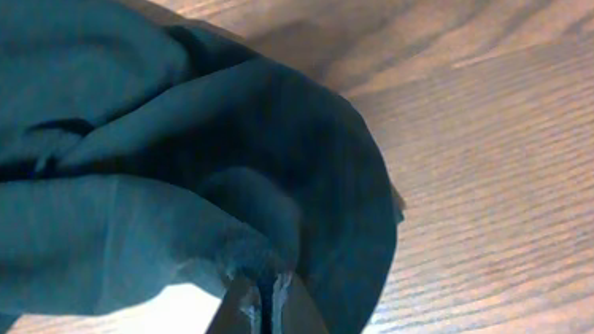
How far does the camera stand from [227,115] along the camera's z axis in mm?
308

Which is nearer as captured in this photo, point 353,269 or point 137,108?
point 353,269

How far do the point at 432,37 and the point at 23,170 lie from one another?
0.277m

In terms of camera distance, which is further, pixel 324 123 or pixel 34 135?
pixel 34 135

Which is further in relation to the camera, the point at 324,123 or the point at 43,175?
the point at 43,175

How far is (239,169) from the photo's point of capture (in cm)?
31.0

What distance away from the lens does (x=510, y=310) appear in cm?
30.8

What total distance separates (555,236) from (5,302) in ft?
1.102

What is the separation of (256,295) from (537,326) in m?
0.270

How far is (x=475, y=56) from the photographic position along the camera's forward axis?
311 millimetres

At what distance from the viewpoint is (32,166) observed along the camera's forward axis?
0.331 meters

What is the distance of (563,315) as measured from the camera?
0.305m

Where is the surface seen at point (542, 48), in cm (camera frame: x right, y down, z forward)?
(14.5, -7.0, 30.7)

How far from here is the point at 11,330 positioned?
34.4cm

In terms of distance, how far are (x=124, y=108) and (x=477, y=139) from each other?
0.719 feet

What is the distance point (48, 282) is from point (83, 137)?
0.093 meters

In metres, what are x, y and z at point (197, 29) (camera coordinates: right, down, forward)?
(-0.065, -0.089, 0.326)

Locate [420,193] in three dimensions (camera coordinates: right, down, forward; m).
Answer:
(0.073, 0.015, 0.314)

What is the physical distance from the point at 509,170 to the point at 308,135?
0.119 m

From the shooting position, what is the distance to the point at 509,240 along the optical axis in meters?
0.309

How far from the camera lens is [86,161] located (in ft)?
1.048
